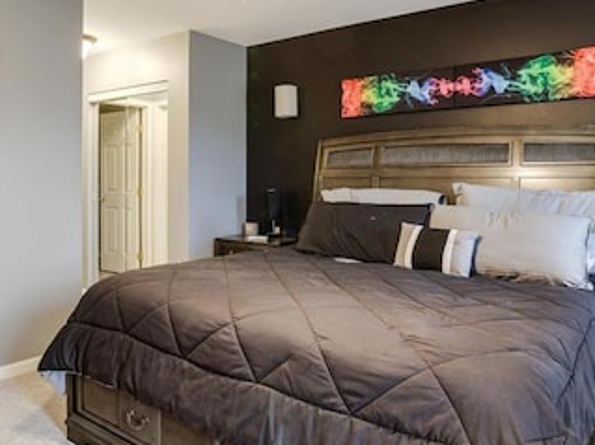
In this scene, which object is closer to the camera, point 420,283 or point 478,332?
point 478,332

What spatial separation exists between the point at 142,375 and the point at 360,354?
3.08 ft

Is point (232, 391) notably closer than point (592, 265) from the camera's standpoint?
Yes

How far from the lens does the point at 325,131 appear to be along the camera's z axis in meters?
4.54

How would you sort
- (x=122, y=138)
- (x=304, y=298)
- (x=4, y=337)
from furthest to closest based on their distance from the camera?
(x=122, y=138) → (x=4, y=337) → (x=304, y=298)

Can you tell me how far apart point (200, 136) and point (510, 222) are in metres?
2.66

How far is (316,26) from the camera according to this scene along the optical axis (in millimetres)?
4361

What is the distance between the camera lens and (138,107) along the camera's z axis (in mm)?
5886

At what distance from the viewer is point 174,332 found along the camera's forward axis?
2070 millimetres

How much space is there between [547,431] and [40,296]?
309 cm

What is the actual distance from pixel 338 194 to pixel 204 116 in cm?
145

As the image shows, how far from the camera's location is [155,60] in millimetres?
4630

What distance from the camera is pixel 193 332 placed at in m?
2.01

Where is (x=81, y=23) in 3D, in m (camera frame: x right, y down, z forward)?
(-1.50, -1.39, 3.53)

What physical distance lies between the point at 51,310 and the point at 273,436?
2.40 metres

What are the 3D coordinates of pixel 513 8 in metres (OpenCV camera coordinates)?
(1.44, -1.45, 3.61)

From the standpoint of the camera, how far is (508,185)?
351 cm

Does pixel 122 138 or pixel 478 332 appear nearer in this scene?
pixel 478 332

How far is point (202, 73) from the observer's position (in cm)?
452

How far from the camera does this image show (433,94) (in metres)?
3.96

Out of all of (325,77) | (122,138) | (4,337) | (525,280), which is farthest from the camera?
(122,138)

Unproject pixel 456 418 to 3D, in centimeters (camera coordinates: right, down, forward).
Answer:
(40, 49, 144)

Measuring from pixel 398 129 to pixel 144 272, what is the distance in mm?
2380
